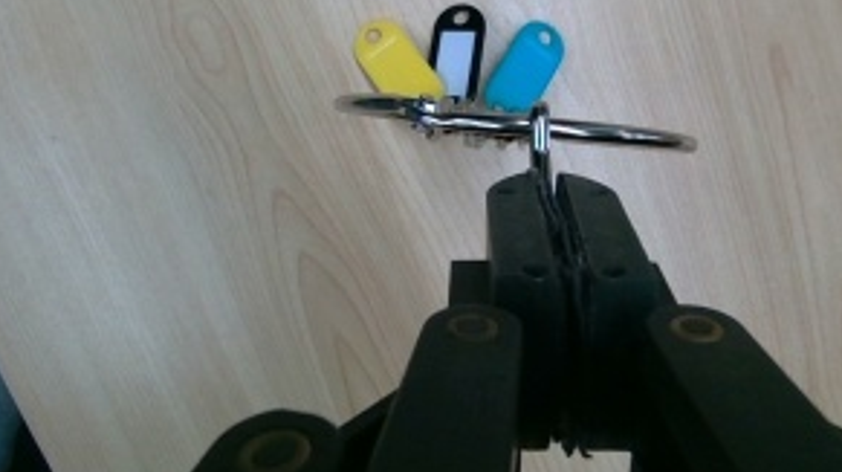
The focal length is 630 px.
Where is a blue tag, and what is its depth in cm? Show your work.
Position in the image: (525, 73)
Opposite edges: (503, 55), (548, 82)
Apparent size = √((548 - 503)² + (82 - 55)²) = 52 px
Physical size ≈ 2.1 cm
Distance from the camera = focal length × physical size / apparent size = 630 × 2.1 / 52 = 25.4 cm
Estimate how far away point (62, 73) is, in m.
0.244
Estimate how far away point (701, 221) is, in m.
0.282
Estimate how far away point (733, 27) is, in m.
0.273
